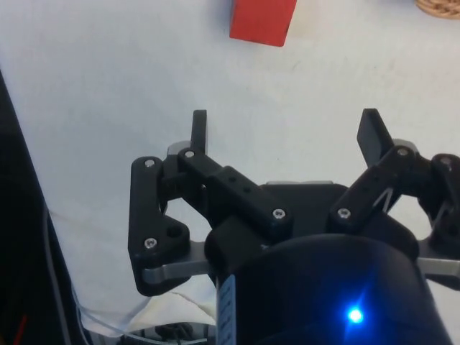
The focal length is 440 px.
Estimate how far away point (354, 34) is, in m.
0.43
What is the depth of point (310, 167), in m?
0.55
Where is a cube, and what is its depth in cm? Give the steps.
Pixel: (263, 21)
Opposite edges: (231, 17), (289, 23)
Apparent size = sqrt((289 - 231)^2 + (23 - 17)^2) = 58 px
Physical size ≈ 4.9 cm
Distance = focal length * physical size / apparent size = 440 * 4.9 / 58 = 37.2 cm
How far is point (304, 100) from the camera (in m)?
0.48
